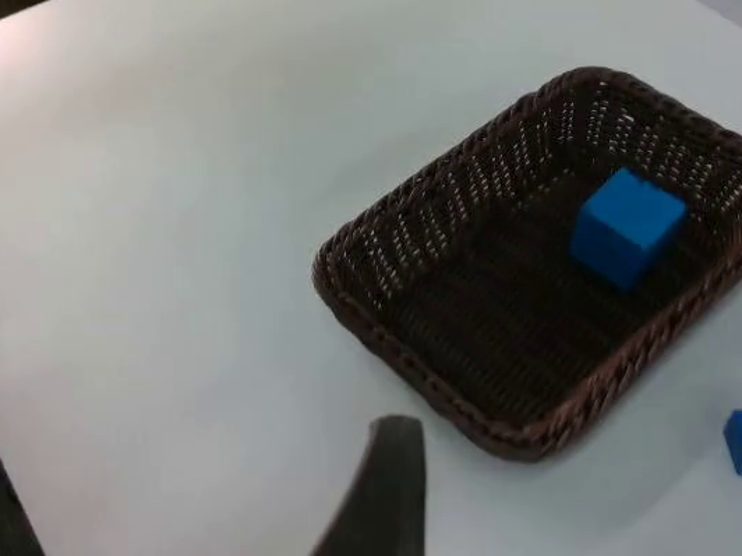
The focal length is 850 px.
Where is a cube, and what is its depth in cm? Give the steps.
Location: (628, 226)
Edges: (593, 271), (651, 184)
Size in pixels = √((651 − 593)² + (271 − 184)²) = 105 px
Physical size ≈ 7.0 cm
Depth = focal length × physical size ÷ size in pixels = 850 × 7.0 ÷ 105 = 56.7 cm
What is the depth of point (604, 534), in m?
0.487
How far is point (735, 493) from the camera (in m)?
0.500
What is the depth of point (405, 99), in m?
0.728
